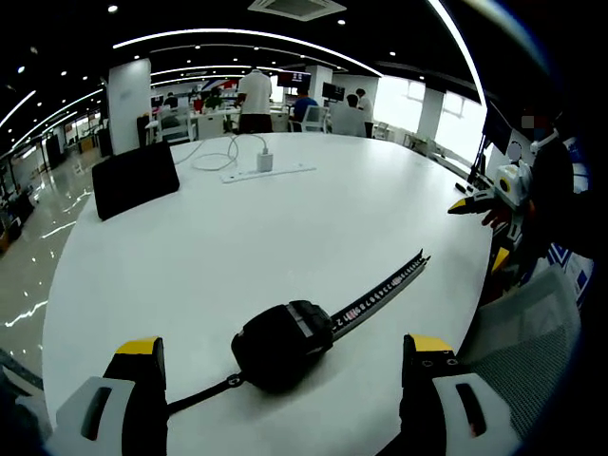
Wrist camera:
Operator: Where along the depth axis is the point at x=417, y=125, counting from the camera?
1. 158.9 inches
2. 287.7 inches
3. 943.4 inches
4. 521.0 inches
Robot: 1
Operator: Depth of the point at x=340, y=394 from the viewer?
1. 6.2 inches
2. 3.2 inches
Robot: 1
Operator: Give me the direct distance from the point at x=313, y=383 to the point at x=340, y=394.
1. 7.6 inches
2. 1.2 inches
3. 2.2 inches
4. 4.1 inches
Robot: 2
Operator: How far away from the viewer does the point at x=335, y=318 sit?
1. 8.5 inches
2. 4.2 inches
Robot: 1
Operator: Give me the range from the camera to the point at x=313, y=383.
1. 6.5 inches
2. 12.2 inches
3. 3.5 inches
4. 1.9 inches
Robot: 1
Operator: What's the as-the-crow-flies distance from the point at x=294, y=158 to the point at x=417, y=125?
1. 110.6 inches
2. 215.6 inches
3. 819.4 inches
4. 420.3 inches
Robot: 2
